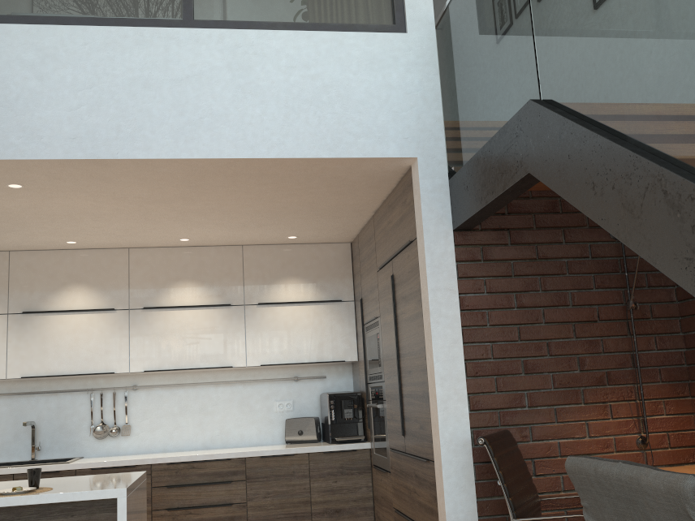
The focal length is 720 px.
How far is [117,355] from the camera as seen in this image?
5.32 m

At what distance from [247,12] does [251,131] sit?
68 cm

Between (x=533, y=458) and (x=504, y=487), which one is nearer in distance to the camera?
(x=504, y=487)

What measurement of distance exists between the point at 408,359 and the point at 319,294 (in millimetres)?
1724

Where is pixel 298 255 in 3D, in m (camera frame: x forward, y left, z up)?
(5.69, 0.39, 0.04)

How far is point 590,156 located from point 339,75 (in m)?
1.80

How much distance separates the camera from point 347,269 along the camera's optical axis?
573cm

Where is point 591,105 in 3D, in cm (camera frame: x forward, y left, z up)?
(238, -80, 51)

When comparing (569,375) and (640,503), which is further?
(569,375)

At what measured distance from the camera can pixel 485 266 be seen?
3705mm

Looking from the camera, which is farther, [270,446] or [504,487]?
[270,446]

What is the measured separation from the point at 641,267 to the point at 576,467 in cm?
201

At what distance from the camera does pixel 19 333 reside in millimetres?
5243

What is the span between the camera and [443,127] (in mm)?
3813

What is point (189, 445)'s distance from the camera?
5587 millimetres

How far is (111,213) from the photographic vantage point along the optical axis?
449 centimetres

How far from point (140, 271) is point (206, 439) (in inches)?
55.4

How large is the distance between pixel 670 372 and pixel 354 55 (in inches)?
92.2

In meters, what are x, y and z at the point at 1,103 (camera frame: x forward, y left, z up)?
(3.47, 1.67, 0.76)

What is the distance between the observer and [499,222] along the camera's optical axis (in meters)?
3.76

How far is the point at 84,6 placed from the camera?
367cm

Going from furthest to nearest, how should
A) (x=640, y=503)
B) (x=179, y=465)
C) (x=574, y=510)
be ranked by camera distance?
(x=179, y=465), (x=574, y=510), (x=640, y=503)

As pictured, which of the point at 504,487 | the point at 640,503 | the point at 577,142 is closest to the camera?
the point at 640,503
